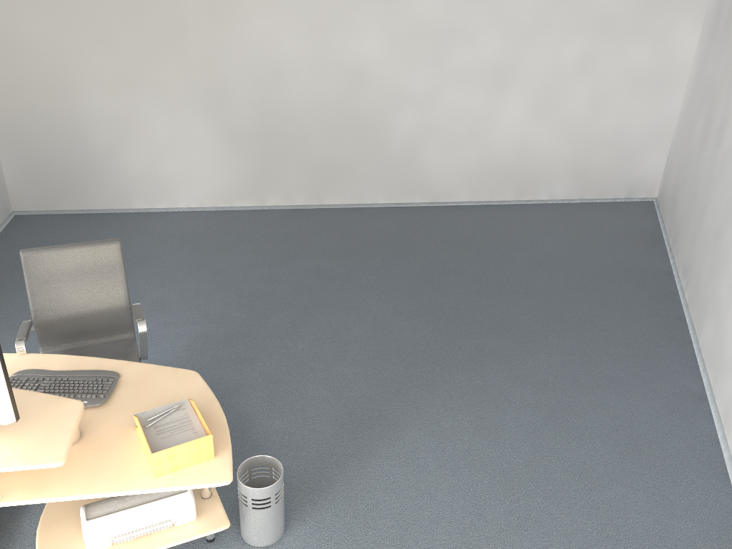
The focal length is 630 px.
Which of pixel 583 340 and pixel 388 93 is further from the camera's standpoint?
pixel 388 93

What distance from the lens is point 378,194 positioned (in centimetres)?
683

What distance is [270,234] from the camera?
6.10 meters

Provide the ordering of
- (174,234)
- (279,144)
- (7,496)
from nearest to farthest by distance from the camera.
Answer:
1. (7,496)
2. (174,234)
3. (279,144)

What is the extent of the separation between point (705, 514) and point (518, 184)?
4424mm

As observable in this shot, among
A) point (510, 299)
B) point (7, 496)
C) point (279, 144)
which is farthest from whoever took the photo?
point (279, 144)

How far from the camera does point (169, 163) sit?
6.30 metres

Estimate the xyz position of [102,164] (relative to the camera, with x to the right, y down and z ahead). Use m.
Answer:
(-2.58, -1.08, 6.20)

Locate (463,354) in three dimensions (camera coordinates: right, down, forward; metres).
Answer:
(0.68, 0.55, 4.41)

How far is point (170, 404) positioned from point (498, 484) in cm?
178

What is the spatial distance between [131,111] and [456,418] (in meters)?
4.29

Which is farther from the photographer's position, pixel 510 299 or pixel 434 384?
pixel 510 299

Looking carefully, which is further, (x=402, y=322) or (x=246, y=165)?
(x=246, y=165)

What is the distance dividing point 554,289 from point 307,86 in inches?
120

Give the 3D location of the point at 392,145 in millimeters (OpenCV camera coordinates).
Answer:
(272, -1343, 6597)

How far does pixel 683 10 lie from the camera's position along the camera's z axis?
254 inches

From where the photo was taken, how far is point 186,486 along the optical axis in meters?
2.29

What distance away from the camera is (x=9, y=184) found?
614 cm

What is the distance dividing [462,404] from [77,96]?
454cm

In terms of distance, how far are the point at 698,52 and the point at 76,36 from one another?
6.05 m

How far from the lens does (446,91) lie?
253 inches

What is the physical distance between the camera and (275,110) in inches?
246

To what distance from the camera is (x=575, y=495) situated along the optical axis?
130 inches
